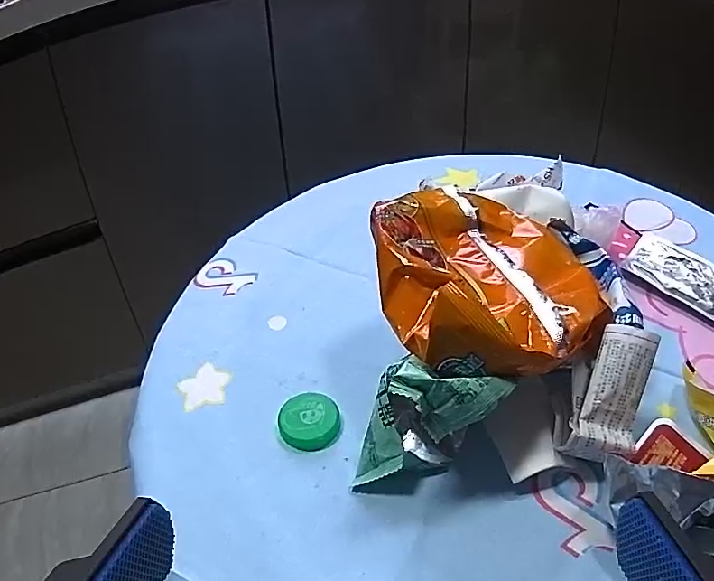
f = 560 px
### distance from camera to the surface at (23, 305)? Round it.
90 centimeters

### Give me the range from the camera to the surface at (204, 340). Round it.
38 centimeters

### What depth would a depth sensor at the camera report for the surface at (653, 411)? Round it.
30 centimeters

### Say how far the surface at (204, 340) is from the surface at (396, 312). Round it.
16 centimeters

